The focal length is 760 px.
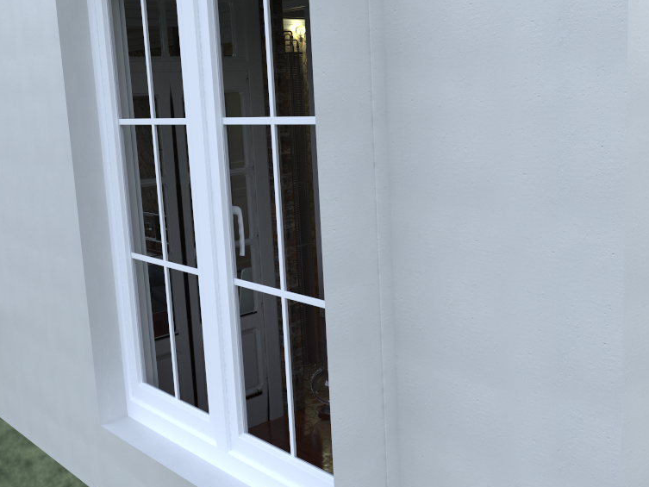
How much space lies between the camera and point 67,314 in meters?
4.06

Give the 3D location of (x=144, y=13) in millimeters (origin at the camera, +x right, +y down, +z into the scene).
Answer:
(-660, -844, 2798)

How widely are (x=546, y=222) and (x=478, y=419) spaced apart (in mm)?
589

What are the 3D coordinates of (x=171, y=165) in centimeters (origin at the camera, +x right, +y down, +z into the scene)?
(-84, -43, 422)

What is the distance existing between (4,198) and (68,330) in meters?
0.97

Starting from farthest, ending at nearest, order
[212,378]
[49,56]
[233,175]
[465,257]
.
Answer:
[233,175]
[49,56]
[212,378]
[465,257]

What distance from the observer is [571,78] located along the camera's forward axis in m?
1.66

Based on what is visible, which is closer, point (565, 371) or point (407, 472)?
point (565, 371)

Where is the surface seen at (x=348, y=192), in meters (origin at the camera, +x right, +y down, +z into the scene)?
(0.06, -0.14, 2.04)

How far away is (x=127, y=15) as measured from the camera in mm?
7515

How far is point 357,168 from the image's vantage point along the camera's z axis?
80.7 inches

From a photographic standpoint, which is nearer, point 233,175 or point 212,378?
point 212,378

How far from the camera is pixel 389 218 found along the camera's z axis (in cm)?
215

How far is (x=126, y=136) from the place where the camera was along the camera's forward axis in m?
3.21

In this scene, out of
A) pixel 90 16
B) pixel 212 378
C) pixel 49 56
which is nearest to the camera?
pixel 212 378

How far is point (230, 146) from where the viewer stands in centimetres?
447

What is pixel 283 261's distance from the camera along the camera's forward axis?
2.42 m

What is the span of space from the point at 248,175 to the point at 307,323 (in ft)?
3.46

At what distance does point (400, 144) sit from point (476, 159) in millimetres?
260

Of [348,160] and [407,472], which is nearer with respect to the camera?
[348,160]

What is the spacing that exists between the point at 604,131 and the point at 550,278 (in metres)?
0.37

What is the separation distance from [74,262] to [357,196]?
2.28 m

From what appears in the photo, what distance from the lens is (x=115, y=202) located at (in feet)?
10.4
